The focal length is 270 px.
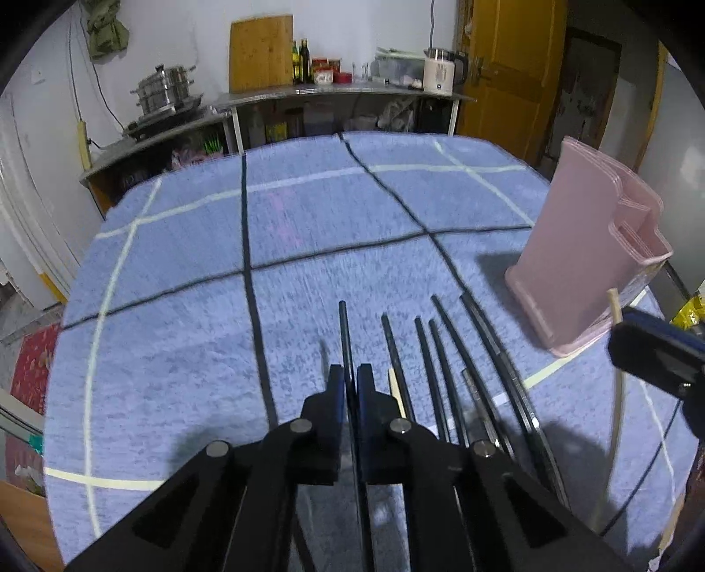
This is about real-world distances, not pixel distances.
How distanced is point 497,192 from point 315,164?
0.26 metres

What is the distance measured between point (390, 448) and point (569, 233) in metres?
0.18

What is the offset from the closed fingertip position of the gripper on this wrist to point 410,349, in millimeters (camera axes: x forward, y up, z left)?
(46, 3, -41)

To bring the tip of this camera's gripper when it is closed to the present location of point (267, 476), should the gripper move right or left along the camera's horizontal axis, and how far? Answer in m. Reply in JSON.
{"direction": "left", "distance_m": 0.020}

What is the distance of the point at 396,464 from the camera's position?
0.219ft

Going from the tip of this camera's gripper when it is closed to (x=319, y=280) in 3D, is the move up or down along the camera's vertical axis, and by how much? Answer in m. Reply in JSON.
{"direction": "up", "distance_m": 0.052}

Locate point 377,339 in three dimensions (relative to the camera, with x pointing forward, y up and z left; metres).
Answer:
(0.181, -0.025, -0.020)

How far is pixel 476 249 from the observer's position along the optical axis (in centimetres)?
23.7

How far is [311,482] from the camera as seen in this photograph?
0.07m

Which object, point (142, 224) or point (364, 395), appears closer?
point (364, 395)

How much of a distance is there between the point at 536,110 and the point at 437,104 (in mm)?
758

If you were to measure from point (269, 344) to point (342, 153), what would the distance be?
0.32 m

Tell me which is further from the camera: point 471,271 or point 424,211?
point 424,211

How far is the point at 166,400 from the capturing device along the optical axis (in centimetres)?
14.5

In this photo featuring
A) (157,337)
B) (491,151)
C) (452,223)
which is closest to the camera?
(157,337)

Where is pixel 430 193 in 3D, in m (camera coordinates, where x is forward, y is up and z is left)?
(0.298, 0.131, -0.099)

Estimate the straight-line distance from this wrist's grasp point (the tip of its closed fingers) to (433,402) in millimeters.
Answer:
63

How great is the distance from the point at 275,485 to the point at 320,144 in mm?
450

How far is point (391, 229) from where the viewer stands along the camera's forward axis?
248 mm

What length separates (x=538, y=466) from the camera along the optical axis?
12.0cm

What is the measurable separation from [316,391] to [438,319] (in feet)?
0.33

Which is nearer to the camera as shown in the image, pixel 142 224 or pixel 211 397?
pixel 211 397

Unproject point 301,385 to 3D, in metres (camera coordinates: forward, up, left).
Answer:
(0.161, -0.051, 0.029)

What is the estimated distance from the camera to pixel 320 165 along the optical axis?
342 millimetres

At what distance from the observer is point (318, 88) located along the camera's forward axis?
0.87 m

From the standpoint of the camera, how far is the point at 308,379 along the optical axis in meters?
0.16

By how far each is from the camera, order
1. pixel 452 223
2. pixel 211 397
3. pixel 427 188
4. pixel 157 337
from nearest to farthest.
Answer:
1. pixel 211 397
2. pixel 157 337
3. pixel 452 223
4. pixel 427 188
